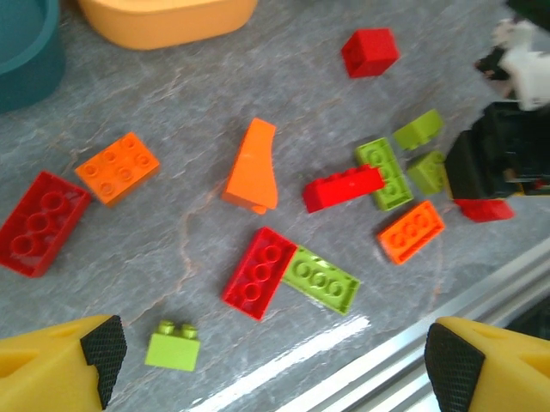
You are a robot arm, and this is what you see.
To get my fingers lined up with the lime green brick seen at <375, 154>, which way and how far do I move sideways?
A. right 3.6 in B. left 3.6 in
A
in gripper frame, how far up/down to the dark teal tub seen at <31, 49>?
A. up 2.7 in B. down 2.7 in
A
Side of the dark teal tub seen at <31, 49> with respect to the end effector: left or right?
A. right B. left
B
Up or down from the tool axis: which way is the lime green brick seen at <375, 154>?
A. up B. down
B
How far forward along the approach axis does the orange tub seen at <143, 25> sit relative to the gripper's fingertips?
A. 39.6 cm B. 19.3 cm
B
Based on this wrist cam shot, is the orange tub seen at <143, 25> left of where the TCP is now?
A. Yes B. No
A
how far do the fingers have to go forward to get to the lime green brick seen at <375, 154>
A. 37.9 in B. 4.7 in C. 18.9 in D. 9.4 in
D
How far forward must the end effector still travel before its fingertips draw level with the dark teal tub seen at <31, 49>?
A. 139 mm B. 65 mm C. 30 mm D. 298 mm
A
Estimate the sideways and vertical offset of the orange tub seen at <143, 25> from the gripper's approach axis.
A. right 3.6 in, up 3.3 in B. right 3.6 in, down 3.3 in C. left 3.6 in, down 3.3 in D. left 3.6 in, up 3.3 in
D
